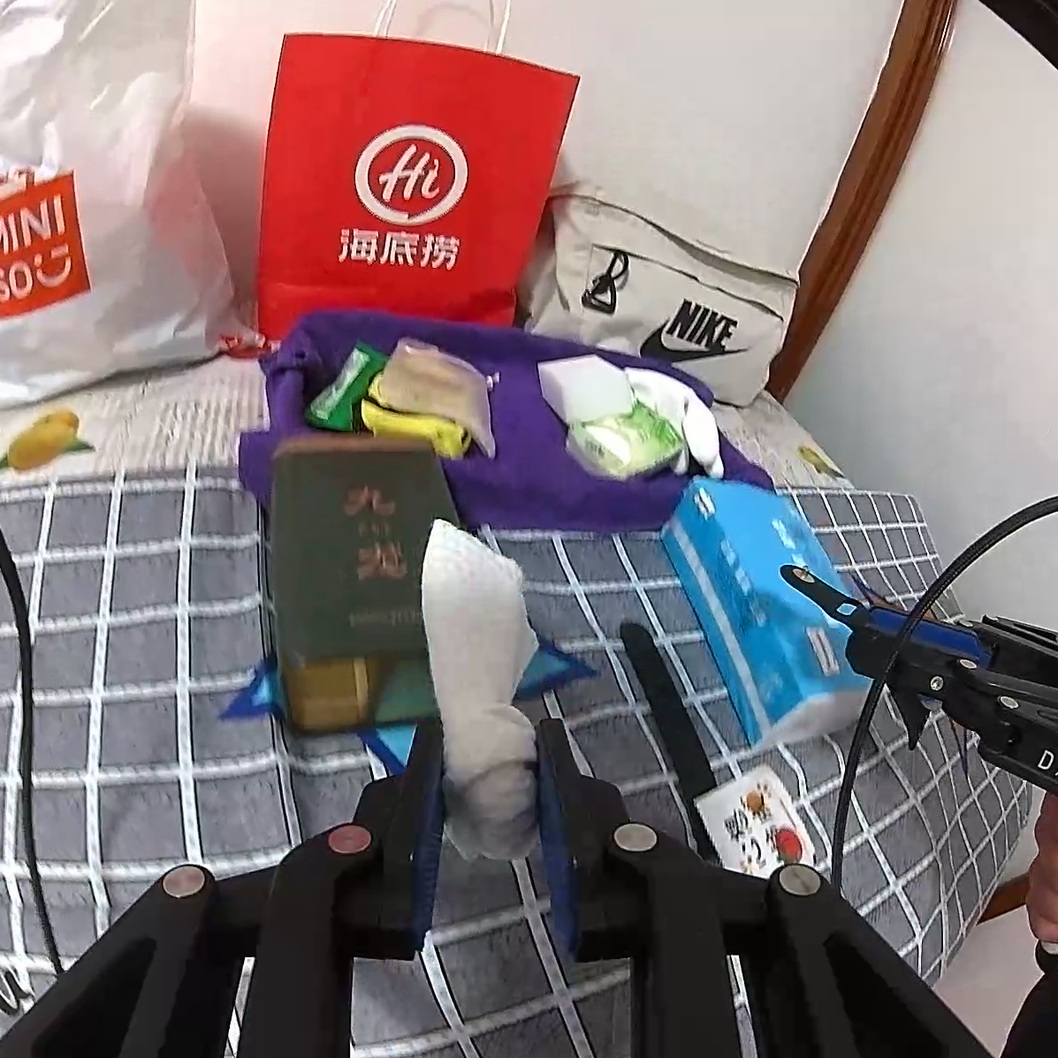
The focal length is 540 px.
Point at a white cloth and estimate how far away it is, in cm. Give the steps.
Position in the image: (479, 631)
Edges: (469, 536), (506, 858)
Span in the image = √((506 − 469)² + (858 − 536)²) = 324 px
Real span ≈ 7.8 cm
Depth = focal length × real span ÷ span in the image = 540 × 7.8 ÷ 324 = 13.0 cm
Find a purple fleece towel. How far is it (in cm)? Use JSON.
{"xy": [533, 483], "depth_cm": 29.4}
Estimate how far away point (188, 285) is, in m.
0.304
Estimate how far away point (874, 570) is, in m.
0.413
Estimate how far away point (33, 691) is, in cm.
17.9
